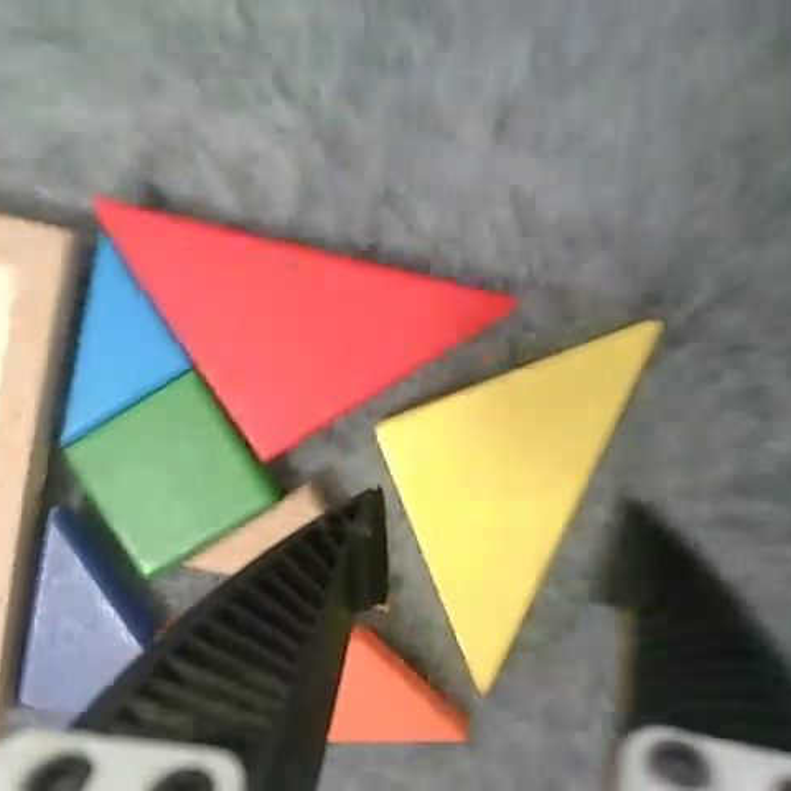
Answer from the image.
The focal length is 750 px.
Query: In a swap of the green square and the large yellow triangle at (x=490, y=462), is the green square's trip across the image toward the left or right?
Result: Right
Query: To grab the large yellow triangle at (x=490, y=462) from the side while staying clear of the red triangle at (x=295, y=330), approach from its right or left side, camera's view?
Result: Right
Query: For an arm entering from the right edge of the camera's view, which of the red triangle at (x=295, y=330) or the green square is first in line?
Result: The red triangle
